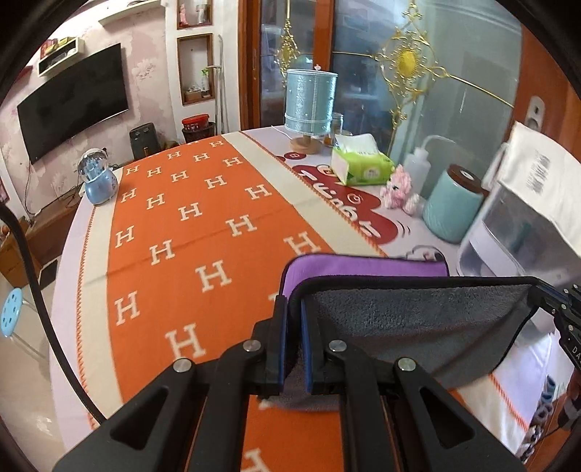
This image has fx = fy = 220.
Between the spot at (427, 364) and the spot at (380, 149), the one that lies farther from the camera is the spot at (380, 149).
In camera coordinates, the spot at (441, 145) has a depth of 369 millimetres.
Between the spot at (221, 160) and the spot at (226, 309), the one that lies farther from the camera is the spot at (221, 160).
The difference in camera distance, the spot at (204, 88) minus the spot at (334, 279), is 1302 millimetres.
